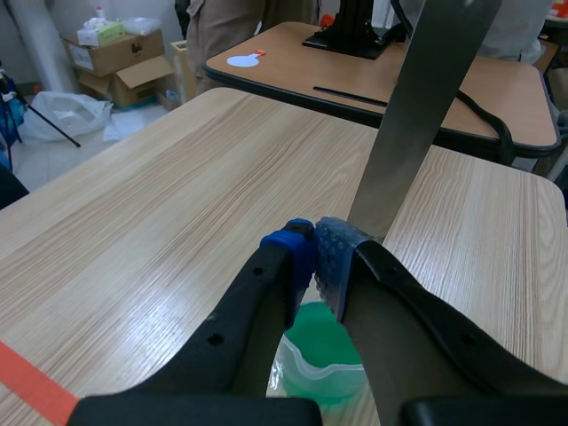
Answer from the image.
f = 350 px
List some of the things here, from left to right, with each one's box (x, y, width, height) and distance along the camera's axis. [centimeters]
1. black tripod: [0, 68, 81, 102]; 168.6 cm
2. white plastic bag: [19, 91, 93, 52]; 186.6 cm
3. open cardboard box: [63, 30, 101, 46]; 203.8 cm
4. green tissue box: [77, 23, 49, 24]; 191.1 cm
5. open cardboard box: [78, 56, 95, 51]; 203.0 cm
6. white plastic bag: [121, 18, 41, 18]; 201.9 cm
7. green plastic cup: [279, 302, 88, 107]; 28.4 cm

